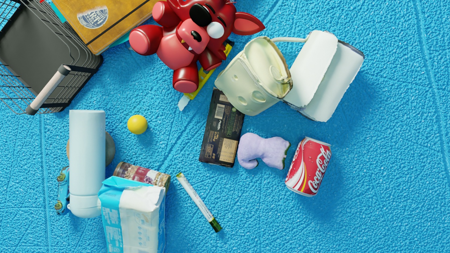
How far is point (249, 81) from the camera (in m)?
0.54
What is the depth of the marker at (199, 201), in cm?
66.8
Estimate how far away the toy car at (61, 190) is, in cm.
67.7
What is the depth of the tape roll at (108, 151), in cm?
67.5
